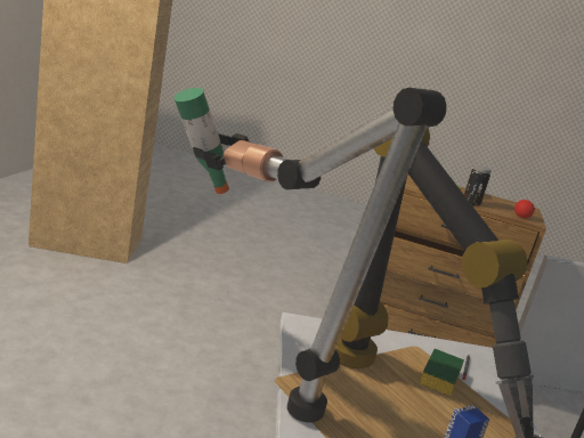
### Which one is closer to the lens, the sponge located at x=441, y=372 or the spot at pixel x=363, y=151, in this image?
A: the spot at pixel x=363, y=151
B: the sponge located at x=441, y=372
A: the spot at pixel x=363, y=151

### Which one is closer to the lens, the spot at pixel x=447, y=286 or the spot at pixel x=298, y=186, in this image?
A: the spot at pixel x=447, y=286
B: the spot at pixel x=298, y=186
B: the spot at pixel x=298, y=186

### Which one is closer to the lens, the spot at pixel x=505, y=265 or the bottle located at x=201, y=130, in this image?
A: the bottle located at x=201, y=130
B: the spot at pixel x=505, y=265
B: the spot at pixel x=505, y=265

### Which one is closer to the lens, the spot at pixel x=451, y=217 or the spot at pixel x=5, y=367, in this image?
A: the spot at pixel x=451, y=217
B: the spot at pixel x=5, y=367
A: the spot at pixel x=451, y=217

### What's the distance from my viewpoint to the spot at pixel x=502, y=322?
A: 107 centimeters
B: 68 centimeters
A: 107 centimeters

